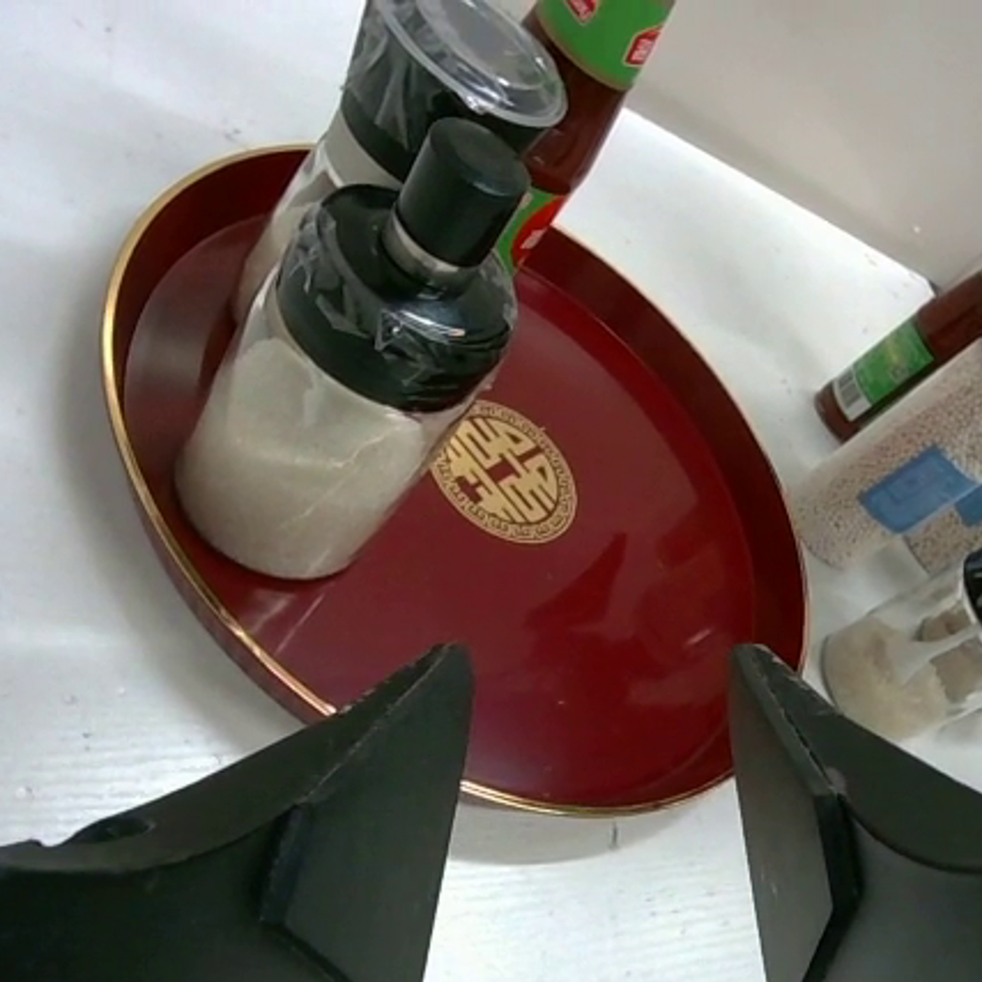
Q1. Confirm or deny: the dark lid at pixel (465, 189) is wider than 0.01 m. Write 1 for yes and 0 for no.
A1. 1

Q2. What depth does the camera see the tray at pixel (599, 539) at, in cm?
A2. About 38.2 cm.

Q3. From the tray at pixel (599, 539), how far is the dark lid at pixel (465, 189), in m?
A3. Best guess: 0.200 m.

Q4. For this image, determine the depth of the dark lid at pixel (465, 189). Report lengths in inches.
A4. Around 7.8 in.

